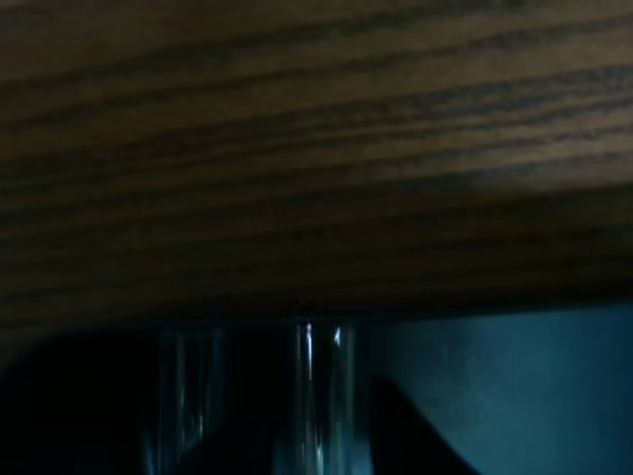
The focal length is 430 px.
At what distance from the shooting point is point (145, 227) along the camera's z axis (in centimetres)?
11.8

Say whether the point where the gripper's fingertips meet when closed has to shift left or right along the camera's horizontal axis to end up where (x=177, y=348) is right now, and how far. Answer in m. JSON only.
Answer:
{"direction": "left", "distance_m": 0.039}

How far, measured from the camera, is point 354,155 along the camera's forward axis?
0.117 m

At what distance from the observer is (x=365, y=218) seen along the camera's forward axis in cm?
11.8

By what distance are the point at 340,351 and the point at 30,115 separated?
0.349 ft

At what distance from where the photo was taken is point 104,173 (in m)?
0.117

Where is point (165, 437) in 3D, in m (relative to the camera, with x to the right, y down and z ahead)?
(-0.042, 0.056, 0.120)

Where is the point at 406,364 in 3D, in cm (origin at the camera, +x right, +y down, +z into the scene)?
(2.5, 3.6, 11.9)

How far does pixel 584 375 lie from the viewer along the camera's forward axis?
0.392ft

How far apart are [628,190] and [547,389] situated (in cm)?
6.0

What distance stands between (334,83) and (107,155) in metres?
0.065

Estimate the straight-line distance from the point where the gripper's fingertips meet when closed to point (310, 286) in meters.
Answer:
0.031

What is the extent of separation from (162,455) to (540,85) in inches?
5.80

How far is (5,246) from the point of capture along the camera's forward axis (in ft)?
0.386

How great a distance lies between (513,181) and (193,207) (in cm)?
8.9

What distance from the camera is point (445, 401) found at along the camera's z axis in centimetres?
12.0

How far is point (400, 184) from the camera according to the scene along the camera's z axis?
0.117 meters

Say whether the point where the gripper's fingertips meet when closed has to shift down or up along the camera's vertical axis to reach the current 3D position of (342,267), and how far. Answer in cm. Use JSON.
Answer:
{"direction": "up", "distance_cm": 2.8}

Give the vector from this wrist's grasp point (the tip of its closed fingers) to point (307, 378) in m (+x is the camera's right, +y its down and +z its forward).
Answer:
(-0.003, 0.003, 0.022)

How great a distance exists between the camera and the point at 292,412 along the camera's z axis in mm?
119

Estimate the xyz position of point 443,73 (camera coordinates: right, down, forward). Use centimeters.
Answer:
(3.5, -4.5, 11.6)

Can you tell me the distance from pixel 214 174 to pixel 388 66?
55mm
